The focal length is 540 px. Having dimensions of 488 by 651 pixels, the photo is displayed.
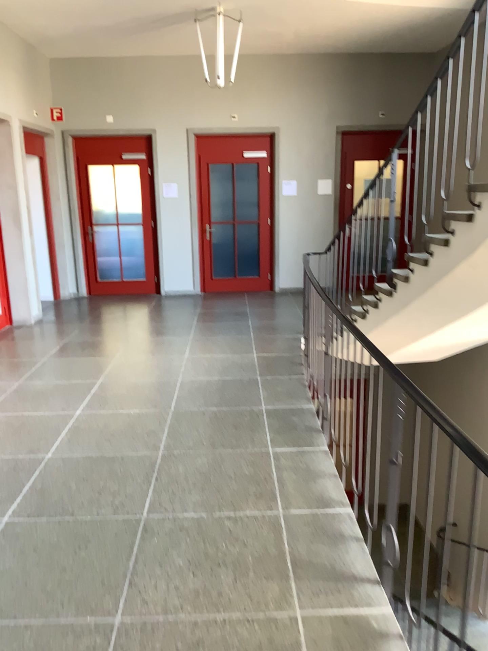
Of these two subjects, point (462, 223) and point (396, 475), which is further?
point (462, 223)

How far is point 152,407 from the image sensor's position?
4.09m

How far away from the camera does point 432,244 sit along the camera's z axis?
3531mm

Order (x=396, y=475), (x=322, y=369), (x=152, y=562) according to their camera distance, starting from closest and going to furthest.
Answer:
(x=396, y=475)
(x=152, y=562)
(x=322, y=369)

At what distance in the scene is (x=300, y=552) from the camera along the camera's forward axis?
2434mm

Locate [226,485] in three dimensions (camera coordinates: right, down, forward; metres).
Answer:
(-0.09, 0.92, 2.99)

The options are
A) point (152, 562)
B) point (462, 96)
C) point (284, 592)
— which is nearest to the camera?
point (284, 592)

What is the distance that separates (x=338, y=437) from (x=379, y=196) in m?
2.20

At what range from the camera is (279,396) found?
14.1 ft

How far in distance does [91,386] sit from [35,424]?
2.50 feet

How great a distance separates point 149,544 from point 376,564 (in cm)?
102

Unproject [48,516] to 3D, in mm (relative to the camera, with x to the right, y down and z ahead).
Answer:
(-976, 992, 2713)

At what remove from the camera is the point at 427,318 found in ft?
13.6

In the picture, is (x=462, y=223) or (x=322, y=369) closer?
(x=462, y=223)

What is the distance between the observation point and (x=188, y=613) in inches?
82.2

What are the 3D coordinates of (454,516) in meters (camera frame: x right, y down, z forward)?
(0.61, 0.57, 1.56)

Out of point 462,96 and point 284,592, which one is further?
point 462,96

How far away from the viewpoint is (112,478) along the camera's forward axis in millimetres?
3072

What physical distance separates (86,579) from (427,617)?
1359mm

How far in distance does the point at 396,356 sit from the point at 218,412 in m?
1.84

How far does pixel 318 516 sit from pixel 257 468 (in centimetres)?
58

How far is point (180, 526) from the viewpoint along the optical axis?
8.63 feet

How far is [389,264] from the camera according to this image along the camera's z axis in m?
4.42
